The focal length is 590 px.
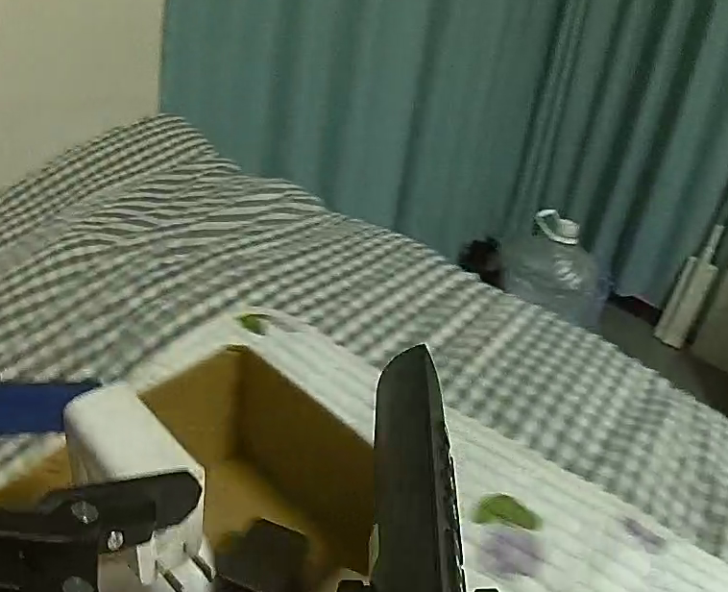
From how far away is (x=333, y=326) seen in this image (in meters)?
0.556

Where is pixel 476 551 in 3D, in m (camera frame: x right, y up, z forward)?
(0.080, -0.179, 0.387)

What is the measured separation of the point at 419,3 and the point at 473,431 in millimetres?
1349

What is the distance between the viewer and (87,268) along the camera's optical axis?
58.3 centimetres

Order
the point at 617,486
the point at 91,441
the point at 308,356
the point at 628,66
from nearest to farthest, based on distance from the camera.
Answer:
1. the point at 91,441
2. the point at 617,486
3. the point at 308,356
4. the point at 628,66

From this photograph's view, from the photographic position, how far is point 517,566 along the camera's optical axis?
376mm

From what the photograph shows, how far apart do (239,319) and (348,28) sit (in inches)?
41.79

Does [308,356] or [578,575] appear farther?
[308,356]

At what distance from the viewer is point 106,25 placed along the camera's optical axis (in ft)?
2.777

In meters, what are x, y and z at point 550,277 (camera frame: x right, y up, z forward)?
(0.526, 0.067, 1.637)

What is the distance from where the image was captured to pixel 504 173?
2.271 meters

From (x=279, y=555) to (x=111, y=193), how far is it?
2.048ft

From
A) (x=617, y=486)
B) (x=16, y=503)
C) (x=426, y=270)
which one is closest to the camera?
(x=16, y=503)

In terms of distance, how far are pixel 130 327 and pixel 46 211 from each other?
1.374 feet

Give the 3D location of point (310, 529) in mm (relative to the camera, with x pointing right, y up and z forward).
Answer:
(-39, -160, 388)

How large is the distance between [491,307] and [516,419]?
17.7 centimetres

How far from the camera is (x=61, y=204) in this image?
32.09 inches

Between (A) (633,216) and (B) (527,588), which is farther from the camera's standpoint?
(A) (633,216)

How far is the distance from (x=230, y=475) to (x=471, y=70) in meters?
1.673

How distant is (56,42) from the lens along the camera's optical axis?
788 mm

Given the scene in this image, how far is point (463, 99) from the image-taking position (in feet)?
6.002

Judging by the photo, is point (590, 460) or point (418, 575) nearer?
point (418, 575)

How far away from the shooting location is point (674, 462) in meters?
0.452
